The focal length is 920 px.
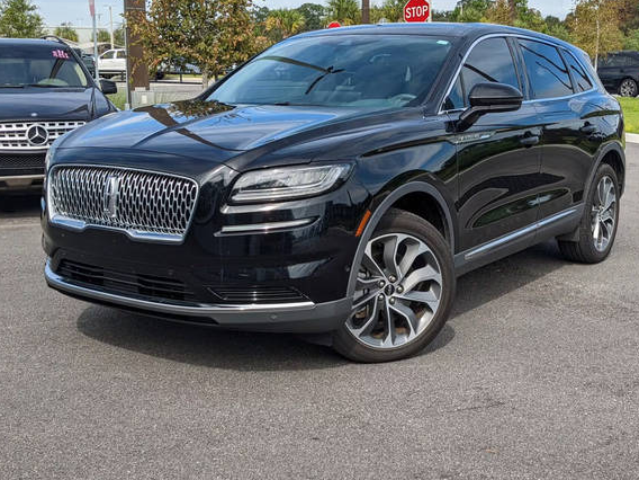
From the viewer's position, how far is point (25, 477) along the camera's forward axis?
337cm

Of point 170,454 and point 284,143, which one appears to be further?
point 284,143

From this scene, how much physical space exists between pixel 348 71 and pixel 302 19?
6910 centimetres

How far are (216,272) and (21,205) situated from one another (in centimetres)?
619

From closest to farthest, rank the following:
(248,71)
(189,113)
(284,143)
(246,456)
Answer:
(246,456) < (284,143) < (189,113) < (248,71)

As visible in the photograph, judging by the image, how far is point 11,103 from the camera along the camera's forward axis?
349 inches

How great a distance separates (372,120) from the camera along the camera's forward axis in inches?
186

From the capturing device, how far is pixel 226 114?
5.09 metres

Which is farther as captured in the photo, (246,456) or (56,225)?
(56,225)

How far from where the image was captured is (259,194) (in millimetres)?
4134

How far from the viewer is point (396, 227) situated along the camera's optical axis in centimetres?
455

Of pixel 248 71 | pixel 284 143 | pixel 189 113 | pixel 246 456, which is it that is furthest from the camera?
pixel 248 71

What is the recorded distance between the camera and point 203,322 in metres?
4.26

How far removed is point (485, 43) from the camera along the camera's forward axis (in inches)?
227

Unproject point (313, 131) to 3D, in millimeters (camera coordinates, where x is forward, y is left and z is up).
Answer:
(4450, 30, 526)

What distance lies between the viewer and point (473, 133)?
521 centimetres

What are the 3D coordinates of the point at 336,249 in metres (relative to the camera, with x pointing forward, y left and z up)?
(4.24, -0.08, -0.04)

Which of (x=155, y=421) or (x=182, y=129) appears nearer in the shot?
(x=155, y=421)

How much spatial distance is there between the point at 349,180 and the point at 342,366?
0.97 meters

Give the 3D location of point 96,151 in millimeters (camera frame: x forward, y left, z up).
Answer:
(4604, 1119, 443)

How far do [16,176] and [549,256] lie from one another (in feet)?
15.8

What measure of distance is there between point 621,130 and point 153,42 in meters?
11.3

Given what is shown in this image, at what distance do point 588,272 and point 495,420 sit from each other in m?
3.24
